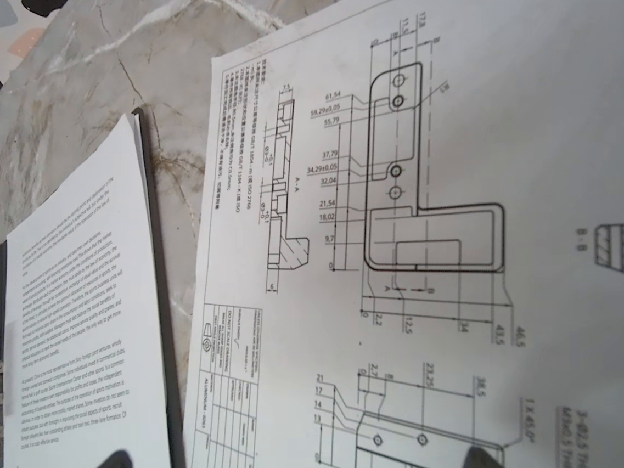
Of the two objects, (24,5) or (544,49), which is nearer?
(544,49)

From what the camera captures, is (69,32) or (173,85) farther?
(69,32)

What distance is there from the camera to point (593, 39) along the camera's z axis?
112mm

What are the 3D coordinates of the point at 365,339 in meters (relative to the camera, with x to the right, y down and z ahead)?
(0.019, 0.036, 0.133)

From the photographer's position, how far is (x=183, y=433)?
17.4cm

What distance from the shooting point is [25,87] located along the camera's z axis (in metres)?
0.369

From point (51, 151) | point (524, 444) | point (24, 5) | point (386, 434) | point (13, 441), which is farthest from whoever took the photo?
point (24, 5)

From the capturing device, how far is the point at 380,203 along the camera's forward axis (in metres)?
0.139

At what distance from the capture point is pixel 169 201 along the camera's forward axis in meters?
0.210

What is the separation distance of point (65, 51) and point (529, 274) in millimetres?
389

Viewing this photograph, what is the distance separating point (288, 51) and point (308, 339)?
123 millimetres

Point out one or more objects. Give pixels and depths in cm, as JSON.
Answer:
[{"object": "drawing sheet", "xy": [520, 217], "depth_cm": 11.3}]

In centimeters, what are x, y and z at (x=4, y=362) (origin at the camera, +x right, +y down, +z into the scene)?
(-25.8, 10.1, 29.3)

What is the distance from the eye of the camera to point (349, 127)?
15.2cm

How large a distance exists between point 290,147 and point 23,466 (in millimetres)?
298

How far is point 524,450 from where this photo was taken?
0.103 m

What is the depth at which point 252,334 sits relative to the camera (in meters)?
0.161
